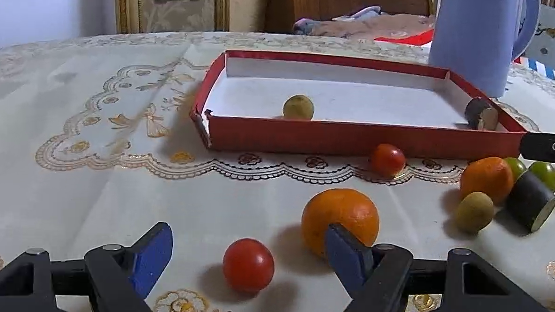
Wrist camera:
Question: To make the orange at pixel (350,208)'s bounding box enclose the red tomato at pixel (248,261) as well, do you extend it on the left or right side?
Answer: left

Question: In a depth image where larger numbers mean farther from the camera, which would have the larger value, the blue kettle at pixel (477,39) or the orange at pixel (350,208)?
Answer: the blue kettle

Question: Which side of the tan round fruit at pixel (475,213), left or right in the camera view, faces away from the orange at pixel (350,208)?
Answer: right

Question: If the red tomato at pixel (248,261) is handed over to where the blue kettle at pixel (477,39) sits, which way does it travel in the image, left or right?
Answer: right

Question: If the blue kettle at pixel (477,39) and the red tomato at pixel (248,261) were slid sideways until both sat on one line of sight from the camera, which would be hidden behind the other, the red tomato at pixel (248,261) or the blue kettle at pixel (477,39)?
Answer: the blue kettle

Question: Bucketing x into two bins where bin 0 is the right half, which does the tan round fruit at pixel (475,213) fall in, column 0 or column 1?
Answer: column 0

